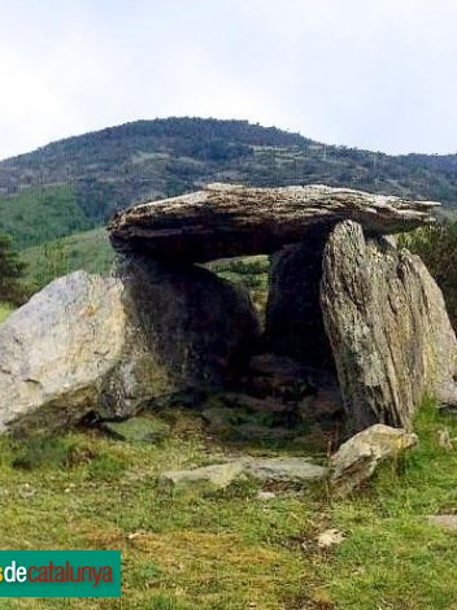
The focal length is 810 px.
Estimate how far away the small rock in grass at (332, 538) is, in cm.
995.3
